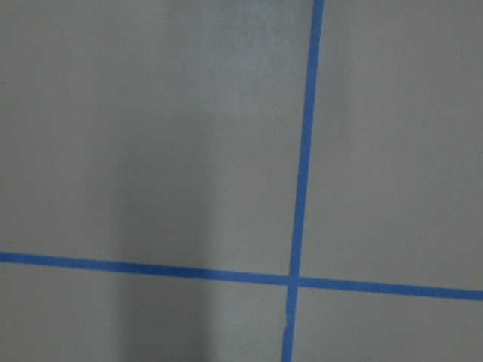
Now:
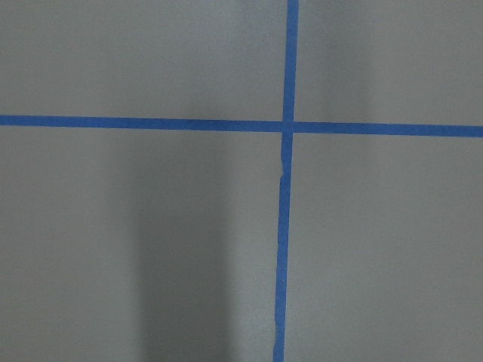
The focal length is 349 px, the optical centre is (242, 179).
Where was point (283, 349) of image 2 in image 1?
out of view
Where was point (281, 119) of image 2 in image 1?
[287, 272]
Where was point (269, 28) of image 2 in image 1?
[280, 188]
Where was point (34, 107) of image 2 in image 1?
[49, 247]
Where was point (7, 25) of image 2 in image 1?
[28, 166]
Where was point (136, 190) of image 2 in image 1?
[145, 333]
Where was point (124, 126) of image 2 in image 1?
[138, 271]
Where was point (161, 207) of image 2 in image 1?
[168, 351]
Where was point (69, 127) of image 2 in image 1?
[83, 269]
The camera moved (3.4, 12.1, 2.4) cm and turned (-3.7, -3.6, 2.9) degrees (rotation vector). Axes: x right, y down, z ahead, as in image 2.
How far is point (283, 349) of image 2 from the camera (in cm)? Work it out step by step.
In image 1: out of view, so can't triangulate
Depth: about 32.9 cm
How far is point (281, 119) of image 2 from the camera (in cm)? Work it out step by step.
In image 1: (287, 272)
Lens distortion: small
With the camera's turn undone = (287, 272) rotated by (3.7, 3.6, -2.9) degrees = (313, 246)
Shift in y = 246 - 119 = 127 px
Pixels from centre = 246 - 179 = 67 px
Depth = (focal length * move down - pixels from centre * move ahead) / shift = (349 * 12.1 - 67 * 2.4) / 127 = (4222.9 - 160.8) / 127 = 4062.1 / 127 = 32.0 cm
